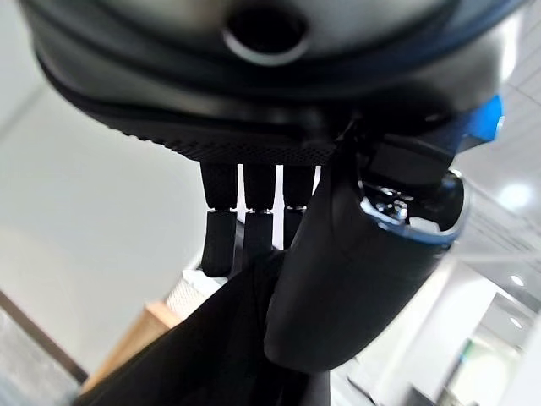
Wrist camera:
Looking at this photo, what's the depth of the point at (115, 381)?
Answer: 0.082m
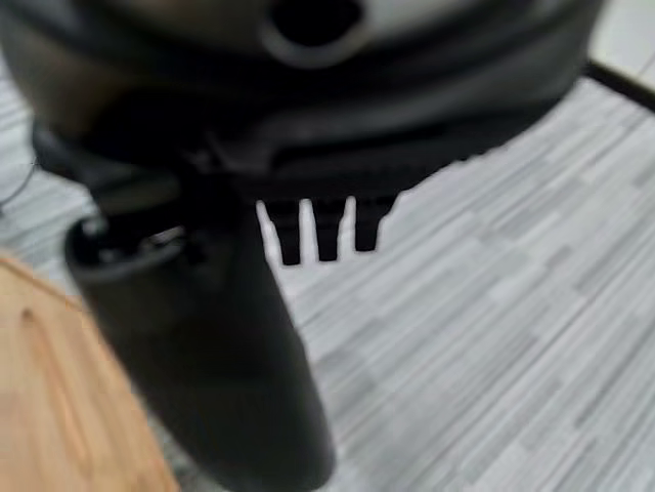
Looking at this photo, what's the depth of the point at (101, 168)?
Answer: 0.064m
